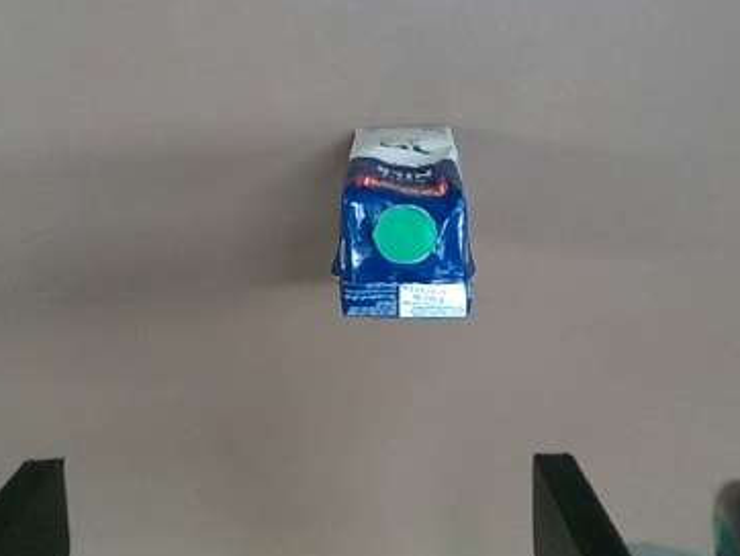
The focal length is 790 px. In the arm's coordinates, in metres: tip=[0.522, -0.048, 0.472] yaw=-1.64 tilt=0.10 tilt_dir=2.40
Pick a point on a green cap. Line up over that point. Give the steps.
Green cap: pixel (403, 234)
Spot straight below the gripper: (359, 185)
Gap right in the image ≈ 0.025 m
Gap up in the image ≈ -0.022 m
Image right, in the arm's axes = (cos(yaw), sin(yaw)) = (cos(-1.64), sin(-1.64)) = (-0.069, -0.998)
Image up, in the arm's axes = (-sin(yaw), cos(yaw)) = (0.998, -0.069)
Move = gap right * image right + gap up * image up = 0.025 * (-0.069, -0.998) + (-0.022) * (0.998, -0.069) = (-0.024, -0.023) m
Goal = tip + move = (0.522, -0.048) + (-0.024, -0.023) = (0.498, -0.071) m
Distance to move = sqrt((-0.024)^2 + (-0.023)^2) = 0.033 m
Lined up before the move (within 0.02 m)? 0.033 >= 0.02, so no
